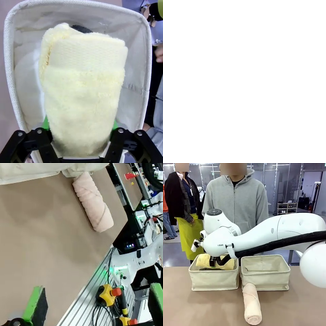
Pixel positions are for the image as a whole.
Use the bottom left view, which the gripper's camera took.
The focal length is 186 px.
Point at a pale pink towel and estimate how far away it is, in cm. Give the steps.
Pixel: (92, 202)
Edge pixels: (79, 176), (106, 229)
Apparent size = √((106 − 79)² + (229 − 176)²) = 59 px
Actual size ≈ 20.9 cm
Distance = focal length × actual size ÷ apparent size = 186 × 20.9 ÷ 59 = 65.9 cm
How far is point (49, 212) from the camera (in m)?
0.474
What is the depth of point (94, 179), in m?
0.861
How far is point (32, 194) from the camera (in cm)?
43.2
